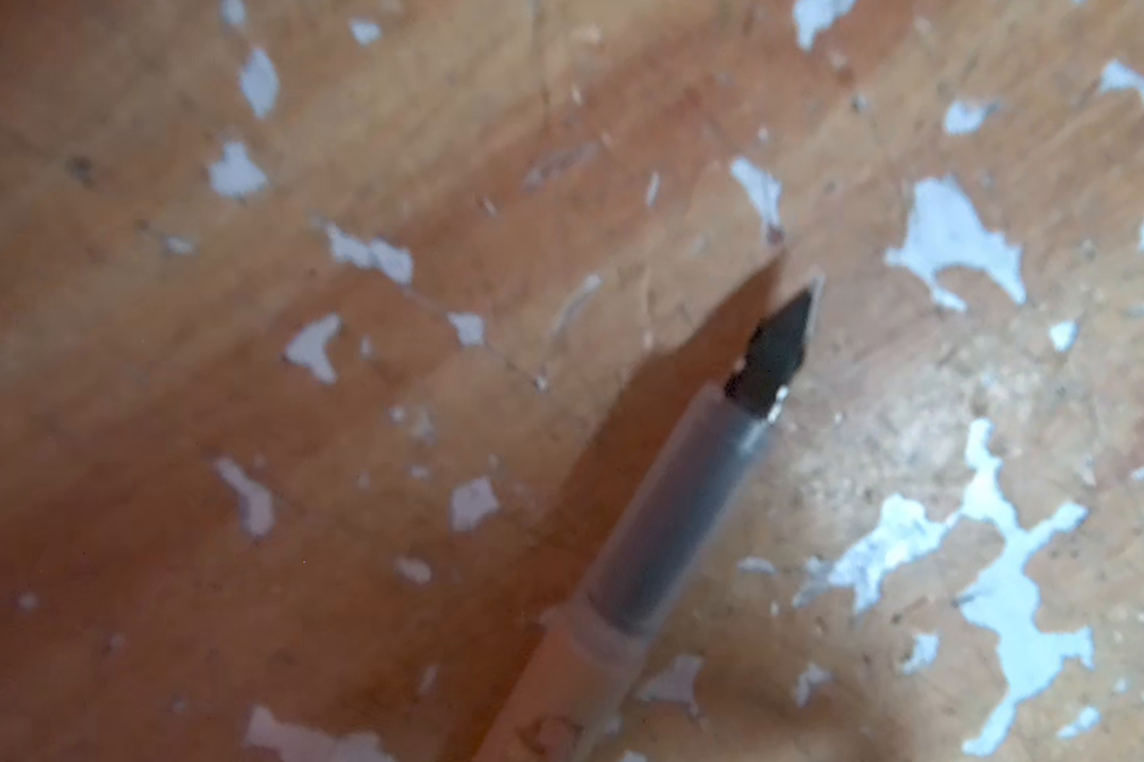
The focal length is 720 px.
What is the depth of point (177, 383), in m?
0.075
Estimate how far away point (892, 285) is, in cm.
8.4
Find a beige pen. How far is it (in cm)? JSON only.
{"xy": [581, 670], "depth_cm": 8.6}
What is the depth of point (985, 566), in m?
0.098
